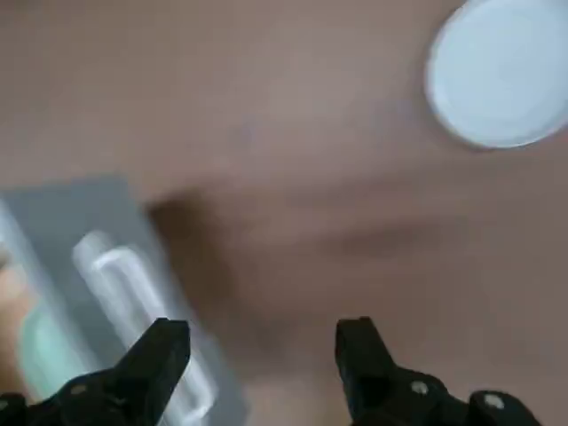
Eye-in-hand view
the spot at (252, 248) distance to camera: 0.534 metres
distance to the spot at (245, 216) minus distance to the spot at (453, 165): 0.069 metres
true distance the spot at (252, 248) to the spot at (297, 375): 0.231 metres
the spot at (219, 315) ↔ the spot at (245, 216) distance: 0.180 metres
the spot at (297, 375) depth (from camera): 0.572 metres
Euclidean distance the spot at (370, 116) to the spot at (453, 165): 0.128 metres
